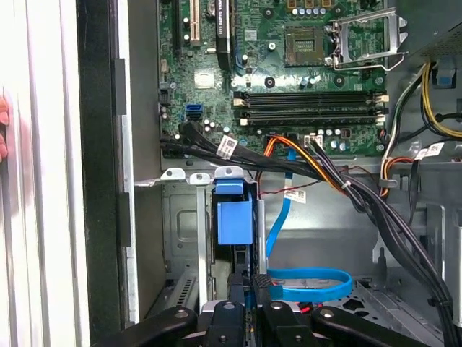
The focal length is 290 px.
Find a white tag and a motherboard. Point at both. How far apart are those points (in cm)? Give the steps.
White tag: pixel (227, 147), depth ≈ 24.3 cm
Motherboard: pixel (247, 72), depth ≈ 31.1 cm
Offset across the image ≈ 9.1 cm
Depth offset = 31.1 - 24.3 = 6.8 cm
Total distance = sqrt(offset across the image^2 + depth offset^2) = sqrt(9.1^2 + 6.8^2) = 11.4 cm
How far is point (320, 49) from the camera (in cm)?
30.6
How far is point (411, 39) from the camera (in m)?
0.271
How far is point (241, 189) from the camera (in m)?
0.171
